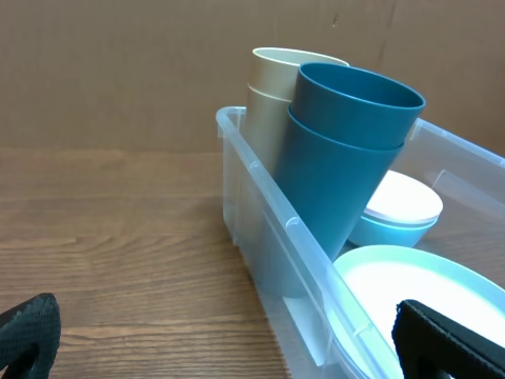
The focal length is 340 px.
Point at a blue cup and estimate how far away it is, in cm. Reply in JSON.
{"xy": [356, 105], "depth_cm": 21.0}
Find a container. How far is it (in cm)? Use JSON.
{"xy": [498, 231], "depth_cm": 35.1}
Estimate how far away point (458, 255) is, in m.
0.394
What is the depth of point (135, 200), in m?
0.459
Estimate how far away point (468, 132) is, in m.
0.698
